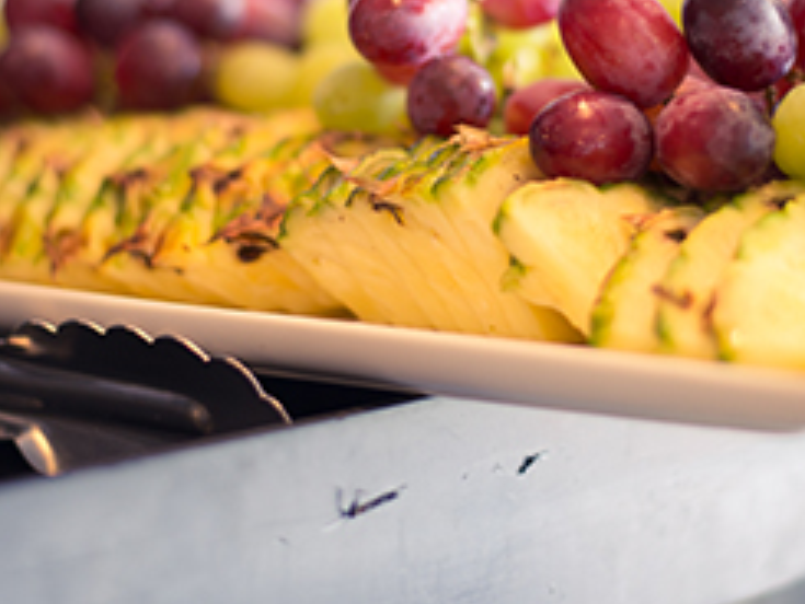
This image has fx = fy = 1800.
distance from camera to the red grape at column 622, row 37: 29.9 centimeters
